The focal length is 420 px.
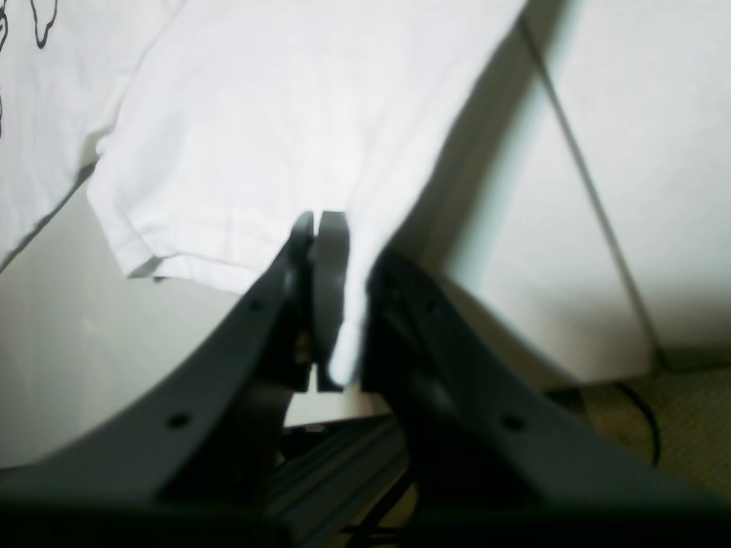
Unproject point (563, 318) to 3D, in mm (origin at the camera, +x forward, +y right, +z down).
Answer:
(98, 45, 10)

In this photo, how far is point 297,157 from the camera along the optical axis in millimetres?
136

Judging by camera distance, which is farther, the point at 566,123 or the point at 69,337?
the point at 69,337

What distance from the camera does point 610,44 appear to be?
3.49 inches

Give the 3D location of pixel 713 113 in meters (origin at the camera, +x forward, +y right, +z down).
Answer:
(0.081, 0.066, -0.030)

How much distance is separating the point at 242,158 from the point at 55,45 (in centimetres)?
16.9

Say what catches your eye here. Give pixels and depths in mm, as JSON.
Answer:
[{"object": "T-shirt", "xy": [236, 115], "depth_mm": 149}]

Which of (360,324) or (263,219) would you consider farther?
(263,219)

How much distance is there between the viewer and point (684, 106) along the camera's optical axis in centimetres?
8.3

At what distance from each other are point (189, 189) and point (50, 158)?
0.139 metres

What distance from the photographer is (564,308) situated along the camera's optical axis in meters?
0.098

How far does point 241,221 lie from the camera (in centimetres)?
15.2

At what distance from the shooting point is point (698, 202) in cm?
8.4

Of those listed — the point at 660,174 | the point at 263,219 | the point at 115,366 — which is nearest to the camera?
the point at 660,174

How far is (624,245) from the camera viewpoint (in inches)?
3.57

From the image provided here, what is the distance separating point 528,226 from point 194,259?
0.424ft

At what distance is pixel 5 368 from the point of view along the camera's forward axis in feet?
1.058

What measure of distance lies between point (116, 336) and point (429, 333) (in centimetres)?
20.1
